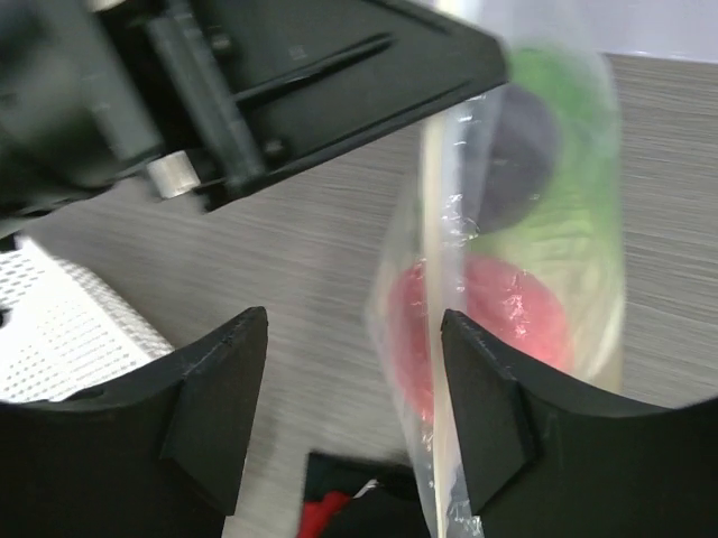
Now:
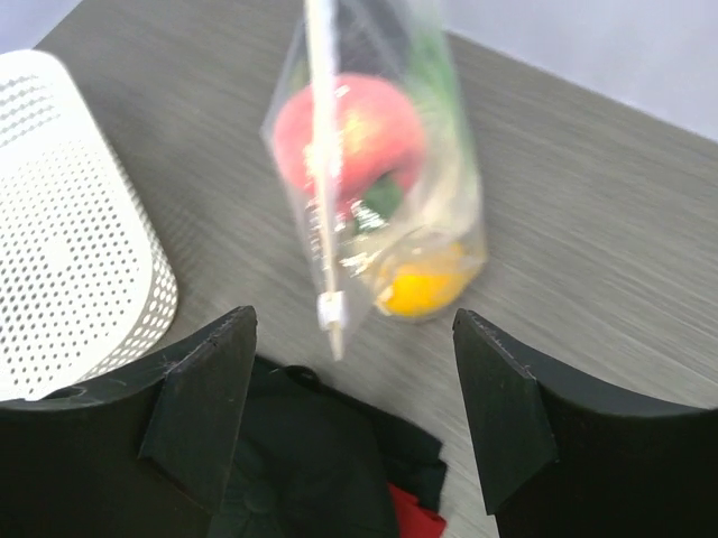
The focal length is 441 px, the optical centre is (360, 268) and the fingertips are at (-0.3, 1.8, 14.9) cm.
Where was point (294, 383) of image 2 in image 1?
[394, 498]
